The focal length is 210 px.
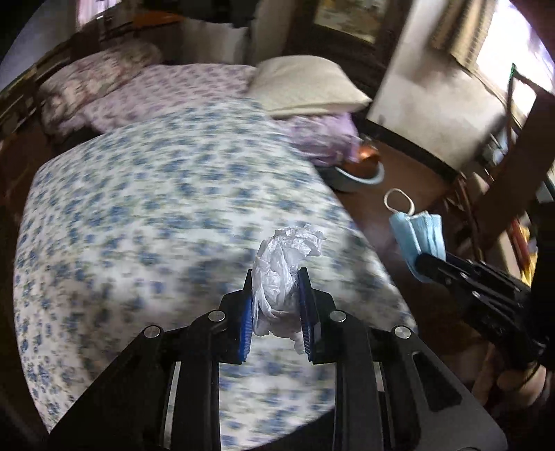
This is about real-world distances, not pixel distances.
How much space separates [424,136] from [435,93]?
36.7cm

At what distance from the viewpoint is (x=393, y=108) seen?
119.9 centimetres

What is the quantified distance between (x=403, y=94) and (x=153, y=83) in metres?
1.57

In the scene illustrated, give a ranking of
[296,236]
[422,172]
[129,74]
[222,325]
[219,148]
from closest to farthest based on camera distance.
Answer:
[222,325], [296,236], [219,148], [129,74], [422,172]

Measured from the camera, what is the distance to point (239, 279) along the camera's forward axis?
0.618 feet

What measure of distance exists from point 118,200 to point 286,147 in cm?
24.7

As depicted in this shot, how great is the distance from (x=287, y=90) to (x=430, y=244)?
21.50 inches

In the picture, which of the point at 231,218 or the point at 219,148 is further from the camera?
the point at 219,148

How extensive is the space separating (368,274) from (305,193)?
12.2 cm

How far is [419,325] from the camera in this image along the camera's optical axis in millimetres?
685

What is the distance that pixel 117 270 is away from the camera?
0.542ft

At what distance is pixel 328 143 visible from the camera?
19.78 inches

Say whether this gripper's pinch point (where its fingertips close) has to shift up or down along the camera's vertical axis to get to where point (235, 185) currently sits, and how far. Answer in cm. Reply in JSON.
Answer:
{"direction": "up", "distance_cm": 7.8}

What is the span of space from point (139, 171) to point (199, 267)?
16.5 centimetres

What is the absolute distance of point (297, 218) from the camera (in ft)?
0.78

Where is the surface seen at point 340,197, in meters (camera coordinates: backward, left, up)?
(-0.986, -0.299, 0.116)

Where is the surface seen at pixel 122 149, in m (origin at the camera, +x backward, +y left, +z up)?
(-0.256, 0.244, 0.113)

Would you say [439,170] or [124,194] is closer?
[124,194]

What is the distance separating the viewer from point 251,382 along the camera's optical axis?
13.9 cm

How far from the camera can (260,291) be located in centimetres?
10.4

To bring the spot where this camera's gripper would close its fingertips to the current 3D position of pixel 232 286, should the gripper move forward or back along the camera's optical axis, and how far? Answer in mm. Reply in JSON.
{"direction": "forward", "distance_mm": 54}

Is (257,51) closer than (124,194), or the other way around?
(124,194)

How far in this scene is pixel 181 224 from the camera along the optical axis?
208mm

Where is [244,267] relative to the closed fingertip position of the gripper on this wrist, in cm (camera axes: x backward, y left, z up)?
(-6.5, 3.1, -0.9)

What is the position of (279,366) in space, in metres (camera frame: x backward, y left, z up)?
(-0.151, -0.001, -0.123)

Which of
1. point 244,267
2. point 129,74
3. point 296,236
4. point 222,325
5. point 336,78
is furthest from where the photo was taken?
point 129,74

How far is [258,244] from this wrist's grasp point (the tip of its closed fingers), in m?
0.09
